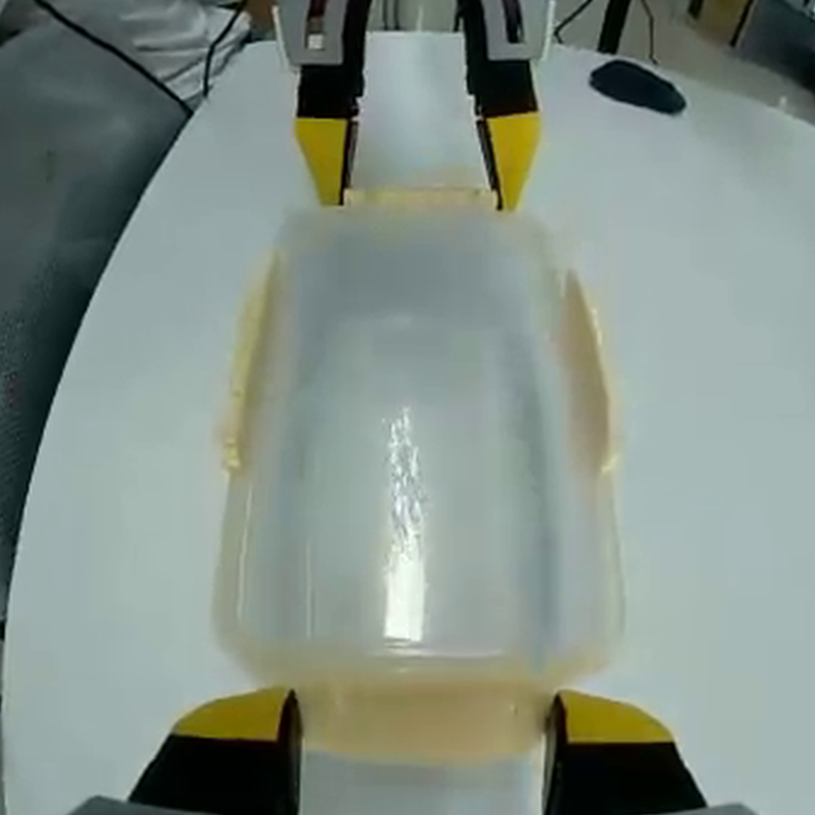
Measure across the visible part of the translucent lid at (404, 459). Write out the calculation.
Actual span ≈ 16.0 cm
Edge pixels: (233, 459), (608, 459)
Apparent span = 608 − 233 = 375 px
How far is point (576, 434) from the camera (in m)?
0.21
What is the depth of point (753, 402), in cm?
24.3
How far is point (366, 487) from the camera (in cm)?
19.6
